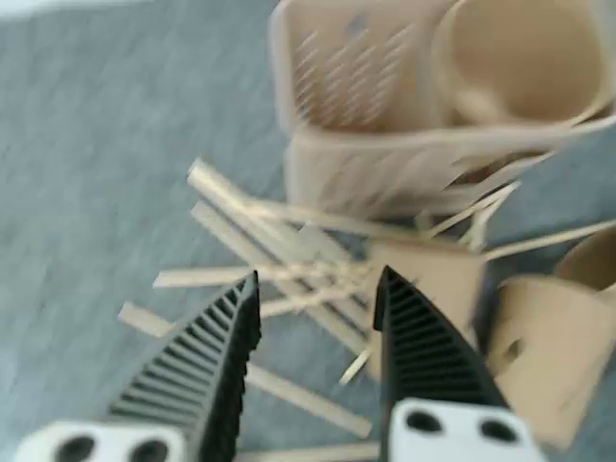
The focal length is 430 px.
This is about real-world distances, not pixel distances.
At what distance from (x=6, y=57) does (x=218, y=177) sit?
208mm

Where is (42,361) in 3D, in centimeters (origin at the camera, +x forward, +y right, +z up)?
(30.8, -18.7, -9.0)

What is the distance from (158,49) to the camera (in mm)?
352

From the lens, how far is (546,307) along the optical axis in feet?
0.852

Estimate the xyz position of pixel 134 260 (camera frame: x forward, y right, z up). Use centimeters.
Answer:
(32.0, -12.7, -1.9)

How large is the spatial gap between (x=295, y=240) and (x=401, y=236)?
0.078m

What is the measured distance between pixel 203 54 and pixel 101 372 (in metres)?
0.254

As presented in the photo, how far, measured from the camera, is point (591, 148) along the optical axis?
323 mm

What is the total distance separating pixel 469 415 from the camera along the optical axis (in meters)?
0.077

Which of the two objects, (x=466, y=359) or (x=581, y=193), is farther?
(x=581, y=193)

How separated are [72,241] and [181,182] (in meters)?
0.091

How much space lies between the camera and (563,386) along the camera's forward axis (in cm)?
24.8

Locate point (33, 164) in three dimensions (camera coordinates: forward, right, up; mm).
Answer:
(337, -212, 54)

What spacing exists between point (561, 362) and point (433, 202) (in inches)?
4.94

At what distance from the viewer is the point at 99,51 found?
35.3 centimetres

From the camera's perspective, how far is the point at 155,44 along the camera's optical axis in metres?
0.353

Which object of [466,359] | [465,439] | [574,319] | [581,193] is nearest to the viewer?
[465,439]

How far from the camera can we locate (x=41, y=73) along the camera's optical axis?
351mm

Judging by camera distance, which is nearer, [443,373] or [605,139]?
[443,373]

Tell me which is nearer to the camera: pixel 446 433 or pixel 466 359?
pixel 446 433

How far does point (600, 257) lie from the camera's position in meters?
0.310

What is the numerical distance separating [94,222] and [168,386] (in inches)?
10.84

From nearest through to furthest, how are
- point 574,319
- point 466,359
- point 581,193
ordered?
1. point 466,359
2. point 574,319
3. point 581,193
